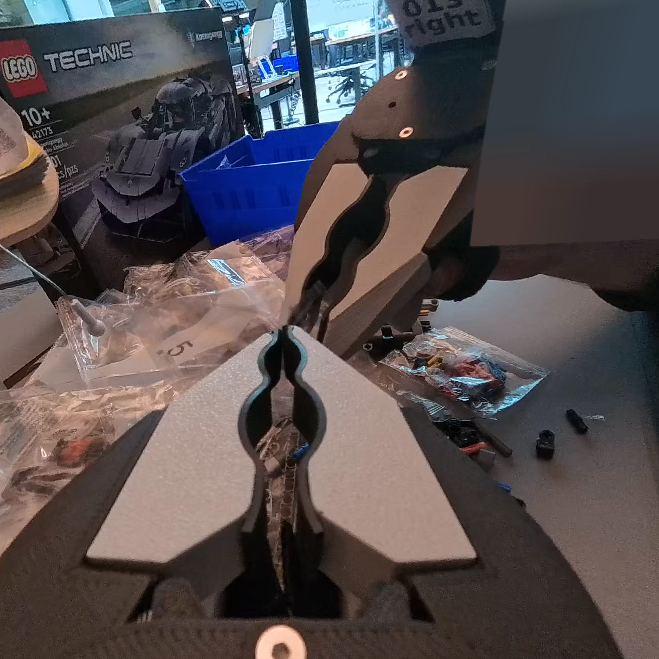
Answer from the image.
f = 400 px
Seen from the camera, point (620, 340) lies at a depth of 0.320 m.
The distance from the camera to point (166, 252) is 0.552 m.
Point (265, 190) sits 0.506 m from the camera.
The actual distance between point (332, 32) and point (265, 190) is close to 5.707 m.
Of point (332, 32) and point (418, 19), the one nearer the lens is point (418, 19).
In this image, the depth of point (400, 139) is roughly 0.192 m.
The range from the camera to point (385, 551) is 0.062 m.
